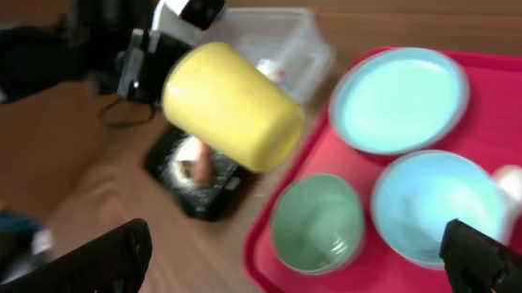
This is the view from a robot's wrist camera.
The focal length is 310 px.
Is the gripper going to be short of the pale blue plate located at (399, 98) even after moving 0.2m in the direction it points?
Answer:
Yes.
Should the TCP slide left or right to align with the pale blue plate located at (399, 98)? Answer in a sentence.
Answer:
Compared with the jaws, the pale blue plate located at (399, 98) is off to the right.
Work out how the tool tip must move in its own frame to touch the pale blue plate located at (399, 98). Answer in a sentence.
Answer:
It's 0.149m to the right, 0.085m down and 0.355m forward in the gripper's frame.
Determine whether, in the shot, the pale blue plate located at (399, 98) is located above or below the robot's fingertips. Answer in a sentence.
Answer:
The pale blue plate located at (399, 98) appears above the robot's fingertips in the shot.
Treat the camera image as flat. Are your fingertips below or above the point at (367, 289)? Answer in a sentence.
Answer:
In the camera image, the fingertips are above the point at (367, 289).
